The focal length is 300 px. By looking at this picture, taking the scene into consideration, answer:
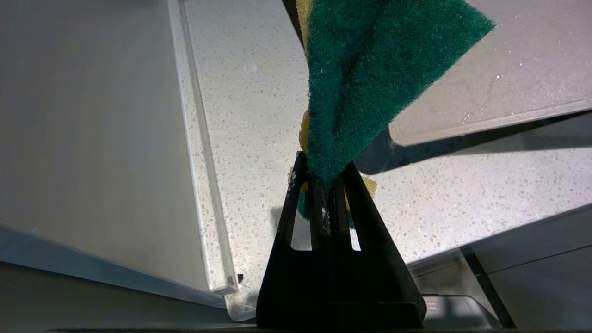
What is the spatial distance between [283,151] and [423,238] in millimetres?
178

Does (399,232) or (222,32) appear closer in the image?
(399,232)

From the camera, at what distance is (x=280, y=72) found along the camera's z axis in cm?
41.8

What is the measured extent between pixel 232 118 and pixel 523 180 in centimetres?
34.1

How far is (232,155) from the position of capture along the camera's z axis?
355 mm

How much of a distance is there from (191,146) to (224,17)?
24.7 centimetres

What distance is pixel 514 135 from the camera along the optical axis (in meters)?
0.347

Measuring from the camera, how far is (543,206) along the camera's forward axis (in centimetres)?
30.9

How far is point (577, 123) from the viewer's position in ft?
1.146

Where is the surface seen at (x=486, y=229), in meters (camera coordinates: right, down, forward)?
(0.193, 0.059, 0.303)

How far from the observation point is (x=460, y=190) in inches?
12.67

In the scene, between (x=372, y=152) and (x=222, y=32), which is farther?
(x=222, y=32)

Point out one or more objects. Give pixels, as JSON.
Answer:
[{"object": "green-and-yellow sponge", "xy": [370, 69]}, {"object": "board", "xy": [508, 92]}]

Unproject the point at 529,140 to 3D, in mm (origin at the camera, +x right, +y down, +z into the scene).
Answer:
(268, -35, 343)

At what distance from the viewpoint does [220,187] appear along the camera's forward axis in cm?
33.6

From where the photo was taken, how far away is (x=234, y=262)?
11.74 inches

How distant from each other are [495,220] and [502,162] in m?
0.072
